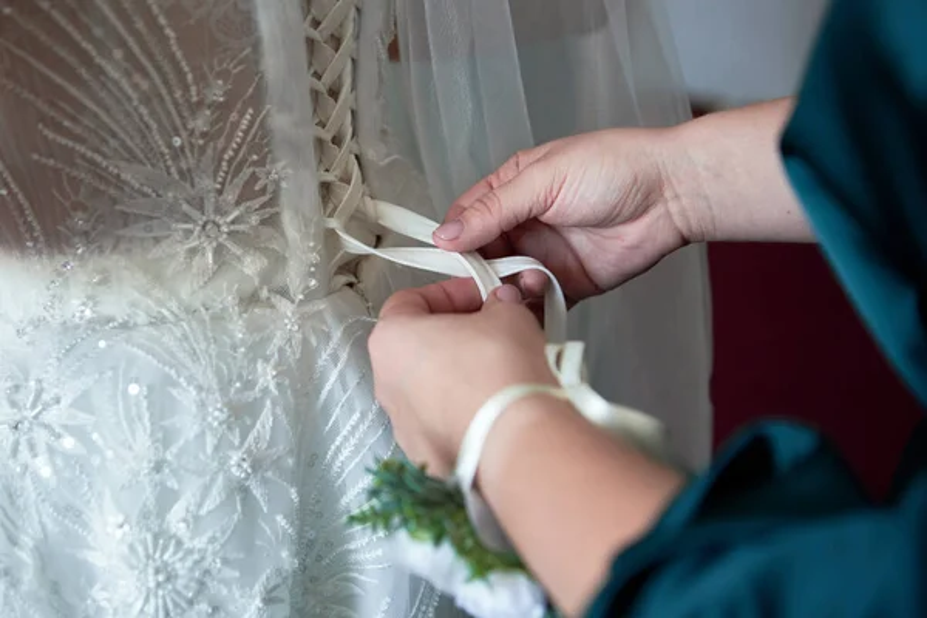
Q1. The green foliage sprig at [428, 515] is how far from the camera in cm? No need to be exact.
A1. The camera is 61 cm from the green foliage sprig at [428, 515].

